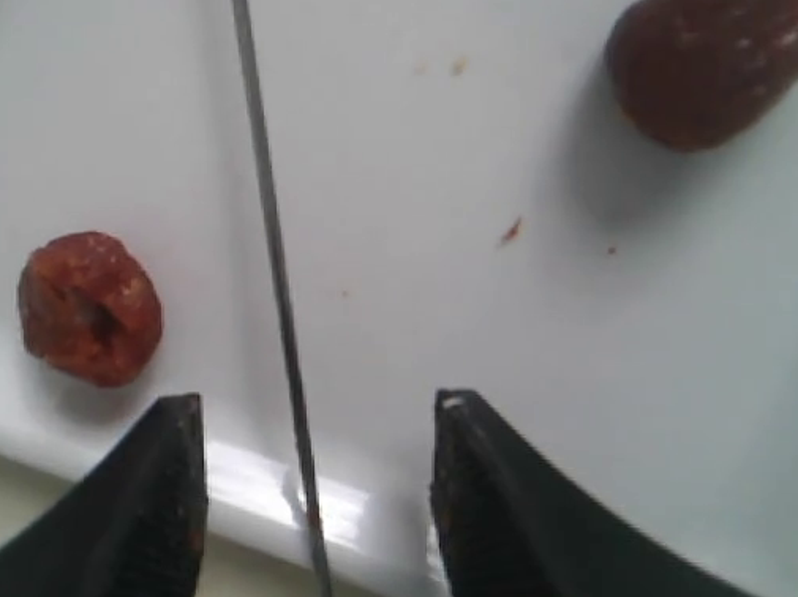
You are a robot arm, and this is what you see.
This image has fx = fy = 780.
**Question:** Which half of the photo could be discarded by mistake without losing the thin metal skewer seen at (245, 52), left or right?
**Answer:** Right.

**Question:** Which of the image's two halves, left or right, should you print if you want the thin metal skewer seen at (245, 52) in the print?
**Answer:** Left.

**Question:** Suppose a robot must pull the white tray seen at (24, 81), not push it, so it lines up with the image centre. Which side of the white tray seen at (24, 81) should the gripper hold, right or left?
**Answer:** Right.

